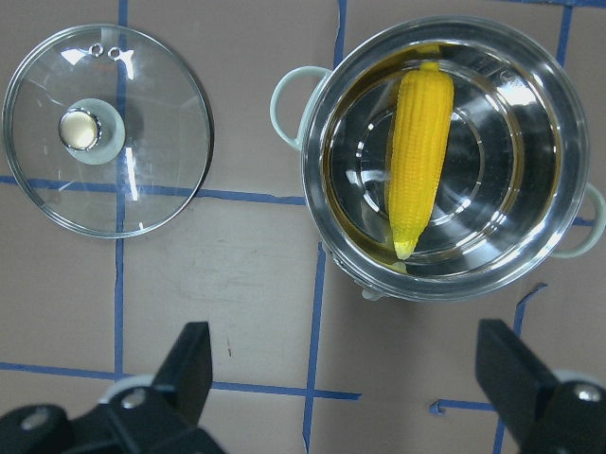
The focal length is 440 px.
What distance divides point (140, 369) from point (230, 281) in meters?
0.16

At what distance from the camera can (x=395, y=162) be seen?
0.43 m

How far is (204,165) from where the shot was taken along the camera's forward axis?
0.50 meters

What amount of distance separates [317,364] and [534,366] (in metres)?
0.45

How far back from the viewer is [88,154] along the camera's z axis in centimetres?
46.2

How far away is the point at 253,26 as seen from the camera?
485 millimetres

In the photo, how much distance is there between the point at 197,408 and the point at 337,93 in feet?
0.93

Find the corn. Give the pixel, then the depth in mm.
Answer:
[420, 150], 407 mm

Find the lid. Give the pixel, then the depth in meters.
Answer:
[106,130], 0.460 meters

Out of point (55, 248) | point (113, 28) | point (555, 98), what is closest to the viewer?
point (555, 98)

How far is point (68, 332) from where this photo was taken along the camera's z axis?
0.54 metres

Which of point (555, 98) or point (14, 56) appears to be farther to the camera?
point (14, 56)

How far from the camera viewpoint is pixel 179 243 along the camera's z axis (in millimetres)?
523

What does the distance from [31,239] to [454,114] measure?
50.4cm

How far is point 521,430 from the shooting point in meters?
0.08

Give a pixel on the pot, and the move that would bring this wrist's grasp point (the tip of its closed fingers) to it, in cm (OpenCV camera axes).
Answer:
(316, 179), offset (-0.6, -7.8, 21.8)

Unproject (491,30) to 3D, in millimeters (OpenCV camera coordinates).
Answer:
(142, -153, 348)

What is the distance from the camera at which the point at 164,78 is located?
495 millimetres

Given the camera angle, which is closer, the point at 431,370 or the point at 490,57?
the point at 490,57

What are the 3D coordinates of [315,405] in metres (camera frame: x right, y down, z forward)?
(0.006, 0.223, 0.548)
